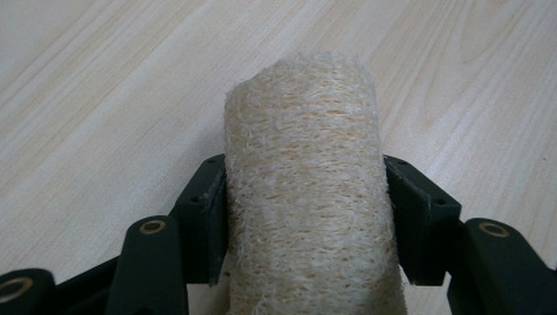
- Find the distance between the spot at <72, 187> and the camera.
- 11.1 centimeters.
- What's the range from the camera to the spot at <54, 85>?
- 12.2 centimeters.
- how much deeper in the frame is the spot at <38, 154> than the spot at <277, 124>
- 4.7 centimeters.
